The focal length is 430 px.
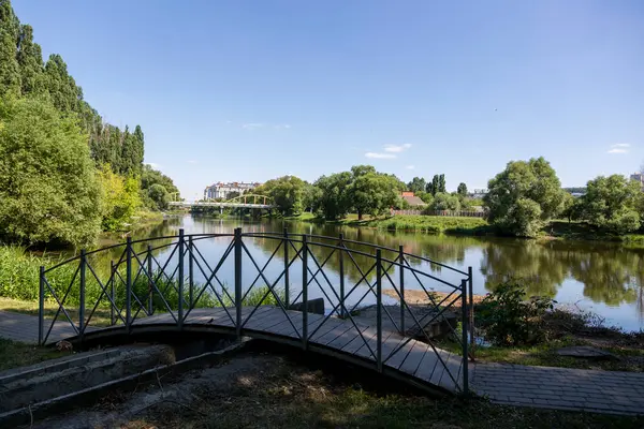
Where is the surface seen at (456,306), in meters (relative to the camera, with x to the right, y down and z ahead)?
(4.35, 2.96, 13.87)

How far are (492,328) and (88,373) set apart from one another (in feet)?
22.5

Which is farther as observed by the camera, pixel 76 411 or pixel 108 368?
pixel 108 368

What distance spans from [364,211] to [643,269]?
138 feet

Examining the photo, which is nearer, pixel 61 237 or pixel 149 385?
pixel 149 385

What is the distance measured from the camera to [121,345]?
6.52 meters

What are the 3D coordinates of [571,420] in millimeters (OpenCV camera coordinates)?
(2356, 1951, 4055)

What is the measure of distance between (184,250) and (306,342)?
2.21 meters

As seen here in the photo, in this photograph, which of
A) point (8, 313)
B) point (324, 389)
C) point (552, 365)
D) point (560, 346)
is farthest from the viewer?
point (8, 313)

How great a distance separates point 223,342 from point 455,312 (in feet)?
22.7

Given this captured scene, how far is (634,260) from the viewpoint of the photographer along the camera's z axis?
1109 inches

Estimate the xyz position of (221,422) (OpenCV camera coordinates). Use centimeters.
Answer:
(-93, 192, 397)

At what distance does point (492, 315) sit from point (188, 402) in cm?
603

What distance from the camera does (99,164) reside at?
151 ft

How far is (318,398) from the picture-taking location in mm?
4758

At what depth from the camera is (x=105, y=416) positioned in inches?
158

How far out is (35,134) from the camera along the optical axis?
71.8 feet

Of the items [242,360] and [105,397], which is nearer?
[105,397]

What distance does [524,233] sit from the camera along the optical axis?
43469 mm

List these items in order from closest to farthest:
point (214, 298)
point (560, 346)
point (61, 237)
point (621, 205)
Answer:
point (560, 346) → point (214, 298) → point (61, 237) → point (621, 205)

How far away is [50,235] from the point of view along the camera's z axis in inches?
908

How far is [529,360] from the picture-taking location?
6293 mm

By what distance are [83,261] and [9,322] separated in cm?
326
